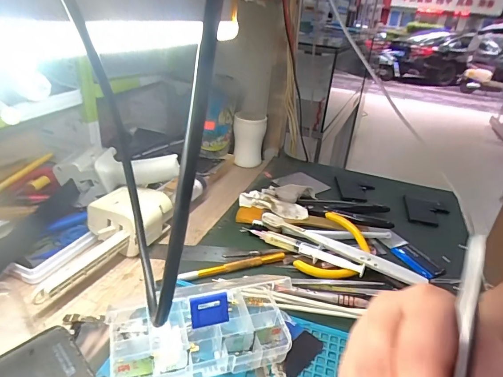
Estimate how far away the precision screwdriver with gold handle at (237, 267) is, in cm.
36.2
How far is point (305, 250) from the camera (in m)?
0.384
